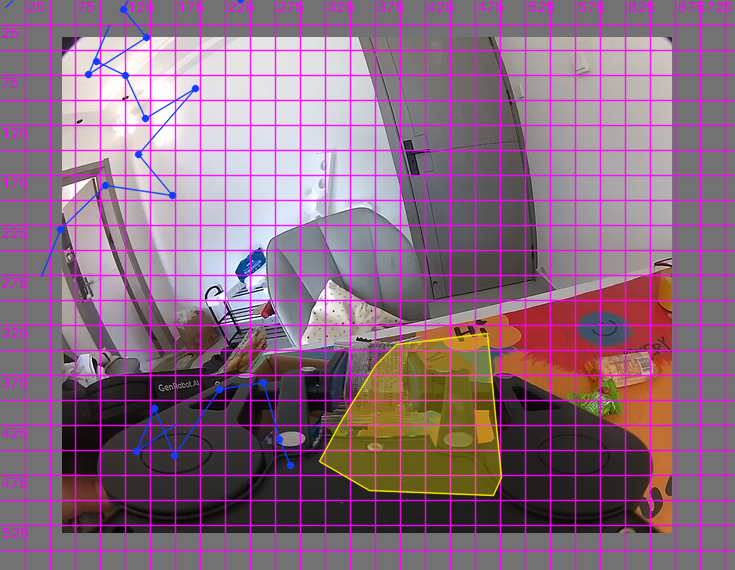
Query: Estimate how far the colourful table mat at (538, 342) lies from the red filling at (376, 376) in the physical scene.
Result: 32.9 cm
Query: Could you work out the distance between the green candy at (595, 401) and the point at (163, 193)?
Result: 273.6 cm
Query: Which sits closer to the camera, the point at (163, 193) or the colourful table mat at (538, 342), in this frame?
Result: the colourful table mat at (538, 342)
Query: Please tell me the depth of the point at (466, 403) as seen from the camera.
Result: 7.3 cm
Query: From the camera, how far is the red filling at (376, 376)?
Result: 12.2 cm
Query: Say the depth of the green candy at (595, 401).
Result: 20.5 cm
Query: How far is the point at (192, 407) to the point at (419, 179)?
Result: 179.1 cm
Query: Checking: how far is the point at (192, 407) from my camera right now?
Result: 6.4 cm
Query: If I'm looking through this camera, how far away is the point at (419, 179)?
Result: 167.5 cm
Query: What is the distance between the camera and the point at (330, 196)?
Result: 175.0 cm
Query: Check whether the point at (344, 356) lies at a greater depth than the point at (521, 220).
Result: no
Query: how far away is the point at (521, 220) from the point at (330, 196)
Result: 128.1 cm
